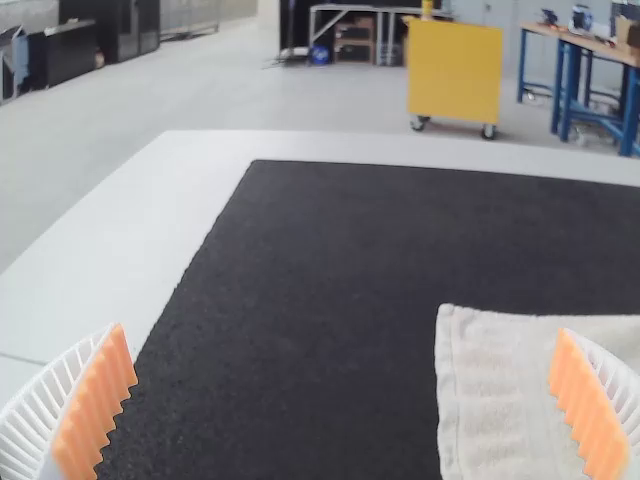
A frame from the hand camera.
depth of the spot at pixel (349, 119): 4.37 meters
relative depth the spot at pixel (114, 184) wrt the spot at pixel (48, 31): -4.77 meters
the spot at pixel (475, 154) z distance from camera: 1.01 meters
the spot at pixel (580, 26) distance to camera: 4.86 meters
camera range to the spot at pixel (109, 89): 6.00 meters
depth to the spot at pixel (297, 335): 0.47 meters
